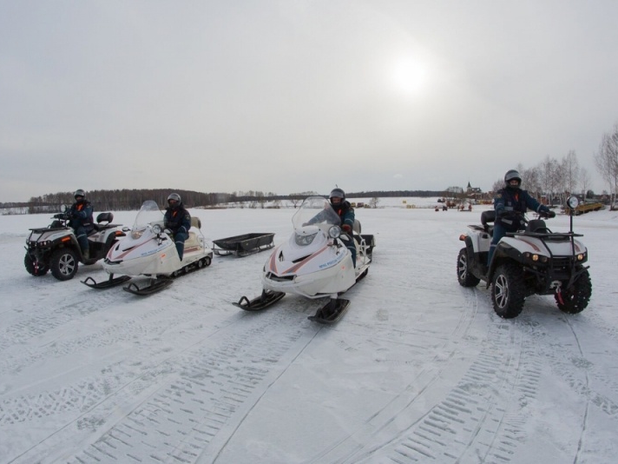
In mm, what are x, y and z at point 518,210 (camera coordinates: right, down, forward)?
(3194, -323, 5380)

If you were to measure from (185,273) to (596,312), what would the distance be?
731 cm

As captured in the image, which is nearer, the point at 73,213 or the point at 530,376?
the point at 530,376

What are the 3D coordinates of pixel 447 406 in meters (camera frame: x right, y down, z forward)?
(1.10, 1.39, 2.82)

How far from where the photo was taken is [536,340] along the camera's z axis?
3.95 m

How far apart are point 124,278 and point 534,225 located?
23.3 ft

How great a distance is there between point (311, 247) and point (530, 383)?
2905 millimetres

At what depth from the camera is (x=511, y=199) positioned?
5373 millimetres

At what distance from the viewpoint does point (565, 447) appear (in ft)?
7.56

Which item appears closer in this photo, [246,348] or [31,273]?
[246,348]

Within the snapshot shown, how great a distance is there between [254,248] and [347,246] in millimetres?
5301

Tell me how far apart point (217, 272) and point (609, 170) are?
44.2m

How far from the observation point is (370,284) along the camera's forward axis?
21.9ft

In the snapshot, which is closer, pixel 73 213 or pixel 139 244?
pixel 139 244

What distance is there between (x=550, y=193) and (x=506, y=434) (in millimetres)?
61346

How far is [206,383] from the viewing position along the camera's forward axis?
3.24m

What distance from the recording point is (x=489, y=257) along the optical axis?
17.9 ft

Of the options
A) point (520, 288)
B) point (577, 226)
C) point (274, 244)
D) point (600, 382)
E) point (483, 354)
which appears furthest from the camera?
point (577, 226)

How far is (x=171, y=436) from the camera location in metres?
2.54

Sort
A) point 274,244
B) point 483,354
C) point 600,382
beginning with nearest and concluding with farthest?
point 600,382 < point 483,354 < point 274,244

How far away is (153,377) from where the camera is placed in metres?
3.33

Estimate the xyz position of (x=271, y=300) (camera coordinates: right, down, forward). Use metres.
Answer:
(-0.58, 1.05, 5.45)

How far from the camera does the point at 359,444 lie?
7.89 feet
